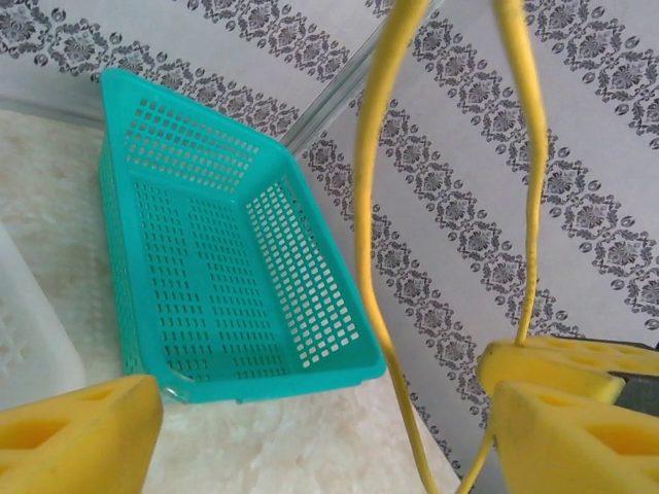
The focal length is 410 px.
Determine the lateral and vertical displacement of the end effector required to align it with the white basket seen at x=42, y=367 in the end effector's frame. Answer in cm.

In the gripper's frame, pointing the fingers straight at the white basket seen at x=42, y=367 calls for a shift of 14.4 cm left and 7.1 cm down.

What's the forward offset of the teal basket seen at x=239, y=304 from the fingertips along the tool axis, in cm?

The teal basket seen at x=239, y=304 is 32.5 cm ahead.

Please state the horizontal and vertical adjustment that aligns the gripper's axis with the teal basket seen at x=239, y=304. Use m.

In the gripper's frame, pointing the fingers straight at the teal basket seen at x=239, y=304 calls for a shift of 0.100 m left and 0.191 m down.

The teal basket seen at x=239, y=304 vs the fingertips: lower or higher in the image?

The teal basket seen at x=239, y=304 is higher in the image.

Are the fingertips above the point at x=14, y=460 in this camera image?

Yes.

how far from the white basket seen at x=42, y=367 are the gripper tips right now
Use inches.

The fingertips are 7.2 in from the white basket seen at x=42, y=367.

